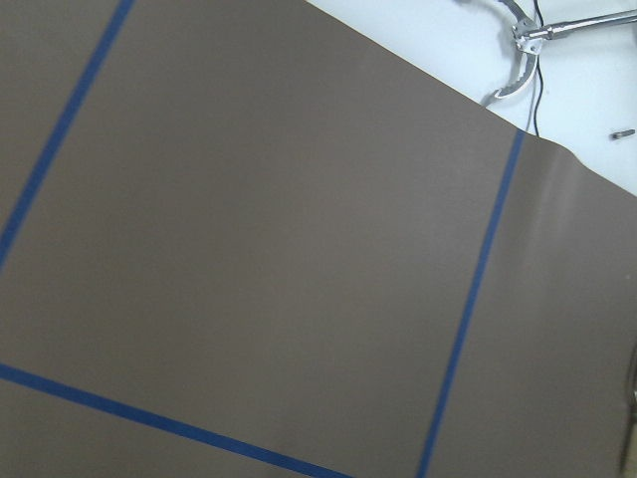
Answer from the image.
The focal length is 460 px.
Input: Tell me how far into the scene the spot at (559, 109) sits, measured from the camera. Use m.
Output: Looks like 0.646 metres.
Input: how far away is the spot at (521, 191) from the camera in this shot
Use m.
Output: I'd say 0.497 metres.
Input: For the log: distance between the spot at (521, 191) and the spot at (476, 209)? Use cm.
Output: Around 6.1 centimetres.
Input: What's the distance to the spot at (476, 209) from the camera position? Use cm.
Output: 47.9 centimetres, roughly.
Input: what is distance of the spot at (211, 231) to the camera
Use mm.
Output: About 400 millimetres from the camera.
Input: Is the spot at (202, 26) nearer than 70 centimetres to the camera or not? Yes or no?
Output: Yes
